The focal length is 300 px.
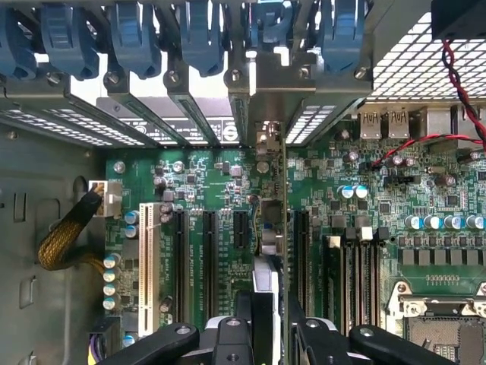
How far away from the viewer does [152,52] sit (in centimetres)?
8.9

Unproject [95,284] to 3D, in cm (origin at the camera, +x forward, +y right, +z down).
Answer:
(20.7, -10.2, 6.9)

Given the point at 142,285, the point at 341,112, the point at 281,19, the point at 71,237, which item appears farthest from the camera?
the point at 142,285

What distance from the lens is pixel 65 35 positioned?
8.5 cm

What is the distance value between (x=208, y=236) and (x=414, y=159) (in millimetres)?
148

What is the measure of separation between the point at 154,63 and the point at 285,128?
7.6cm

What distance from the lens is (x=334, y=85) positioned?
97 millimetres

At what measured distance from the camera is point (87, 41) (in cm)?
9.0

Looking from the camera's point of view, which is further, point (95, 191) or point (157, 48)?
point (95, 191)

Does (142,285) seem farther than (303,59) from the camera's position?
Yes

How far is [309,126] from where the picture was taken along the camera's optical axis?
148mm

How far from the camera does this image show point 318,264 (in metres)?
0.20

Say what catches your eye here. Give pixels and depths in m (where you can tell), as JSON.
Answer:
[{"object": "gpu", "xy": [266, 285]}, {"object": "motherboard", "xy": [221, 183], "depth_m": 0.208}]

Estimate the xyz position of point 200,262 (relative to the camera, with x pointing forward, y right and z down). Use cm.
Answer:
(20.6, -2.9, 5.3)

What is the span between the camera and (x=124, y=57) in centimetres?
8.8

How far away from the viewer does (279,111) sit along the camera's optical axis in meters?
0.12

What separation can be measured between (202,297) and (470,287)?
7.16 inches

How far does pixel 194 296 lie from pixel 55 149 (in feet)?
0.42
